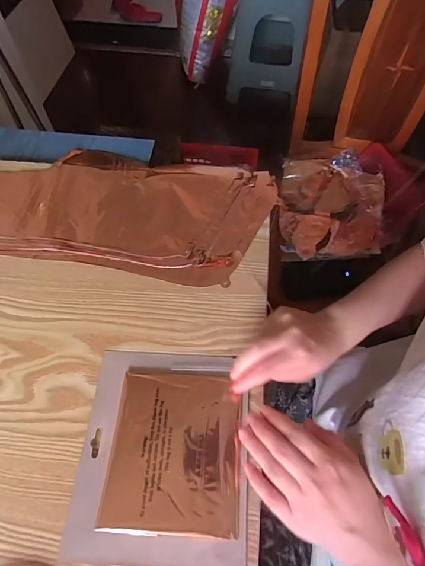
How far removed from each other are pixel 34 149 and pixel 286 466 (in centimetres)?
59.9

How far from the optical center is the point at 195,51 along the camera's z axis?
1.941 metres

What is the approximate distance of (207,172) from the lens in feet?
1.859

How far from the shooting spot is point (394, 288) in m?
0.424

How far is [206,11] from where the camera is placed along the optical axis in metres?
1.862

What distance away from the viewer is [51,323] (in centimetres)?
43.9

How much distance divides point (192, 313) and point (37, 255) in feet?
0.731

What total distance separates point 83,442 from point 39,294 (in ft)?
0.623

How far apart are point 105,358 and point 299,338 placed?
21.8 centimetres

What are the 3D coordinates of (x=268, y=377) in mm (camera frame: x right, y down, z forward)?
(54, 91, 352)

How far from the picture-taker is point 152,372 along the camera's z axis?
40.9 cm

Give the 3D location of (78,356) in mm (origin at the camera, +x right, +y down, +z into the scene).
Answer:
(-154, 84, 421)

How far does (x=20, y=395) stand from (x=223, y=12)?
2.142m

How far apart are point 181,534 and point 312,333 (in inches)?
8.75

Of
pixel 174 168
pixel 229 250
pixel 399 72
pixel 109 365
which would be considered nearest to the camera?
pixel 109 365

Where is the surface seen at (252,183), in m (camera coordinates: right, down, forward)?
(0.059, -0.147, 0.542)

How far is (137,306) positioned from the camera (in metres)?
0.451

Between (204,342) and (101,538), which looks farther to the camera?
(204,342)

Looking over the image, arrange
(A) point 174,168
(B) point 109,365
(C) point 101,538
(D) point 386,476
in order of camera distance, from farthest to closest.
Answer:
1. (A) point 174,168
2. (B) point 109,365
3. (C) point 101,538
4. (D) point 386,476

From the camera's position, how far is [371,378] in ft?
1.679

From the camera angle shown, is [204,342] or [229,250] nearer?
[204,342]

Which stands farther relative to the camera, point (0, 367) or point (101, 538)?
point (0, 367)

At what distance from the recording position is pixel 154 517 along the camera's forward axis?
1.115 feet
